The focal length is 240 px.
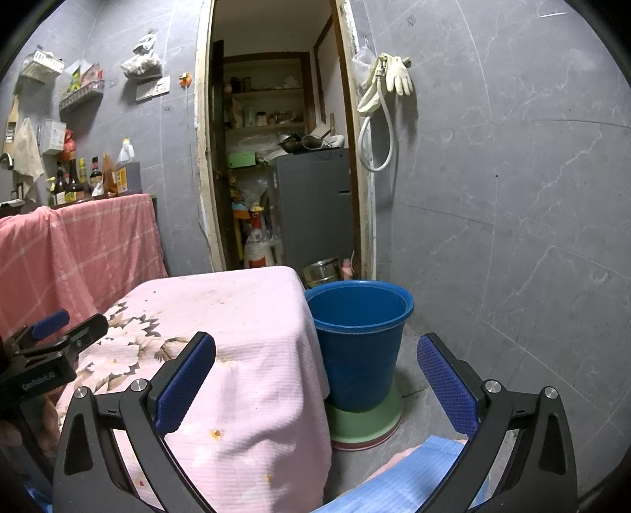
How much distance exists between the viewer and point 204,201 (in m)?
0.926

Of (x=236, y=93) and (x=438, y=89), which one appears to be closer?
(x=438, y=89)

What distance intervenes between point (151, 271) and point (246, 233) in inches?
49.50

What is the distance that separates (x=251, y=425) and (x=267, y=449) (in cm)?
3.4

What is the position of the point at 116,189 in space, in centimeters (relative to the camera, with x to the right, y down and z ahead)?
(-77.4, -28.9, 68.6)

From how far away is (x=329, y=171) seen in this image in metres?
1.385

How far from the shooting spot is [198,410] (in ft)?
0.677

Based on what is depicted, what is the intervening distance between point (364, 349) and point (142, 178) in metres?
1.052

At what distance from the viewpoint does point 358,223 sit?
3.855ft

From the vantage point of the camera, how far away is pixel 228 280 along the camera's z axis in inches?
21.77

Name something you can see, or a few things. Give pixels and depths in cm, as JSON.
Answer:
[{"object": "open doorway", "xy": [284, 158], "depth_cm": 128.8}, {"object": "pink flowered cloth", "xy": [233, 316], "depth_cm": 38.6}, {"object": "blue bucket", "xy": [360, 343], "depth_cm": 44.4}]

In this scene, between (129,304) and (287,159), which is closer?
(129,304)

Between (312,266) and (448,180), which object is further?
(312,266)

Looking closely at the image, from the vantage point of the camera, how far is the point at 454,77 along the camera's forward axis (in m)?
0.499

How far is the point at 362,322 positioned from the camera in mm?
681

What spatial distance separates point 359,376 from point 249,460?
348mm

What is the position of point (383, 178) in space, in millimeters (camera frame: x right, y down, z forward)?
(331, -397, 1060)

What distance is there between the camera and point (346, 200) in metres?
1.466
